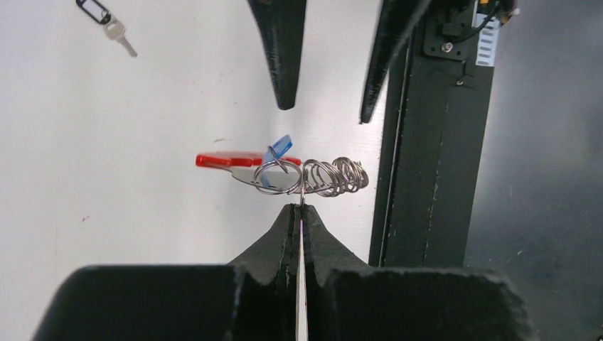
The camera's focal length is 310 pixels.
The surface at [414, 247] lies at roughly 47.2 cm from the camera.
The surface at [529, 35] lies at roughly 45.9 cm from the camera.
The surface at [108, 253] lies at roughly 43.3 cm from the camera.
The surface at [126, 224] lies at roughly 43.2 cm from the camera.
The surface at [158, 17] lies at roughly 40.9 cm from the camera.
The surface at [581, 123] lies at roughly 48.1 cm from the camera.
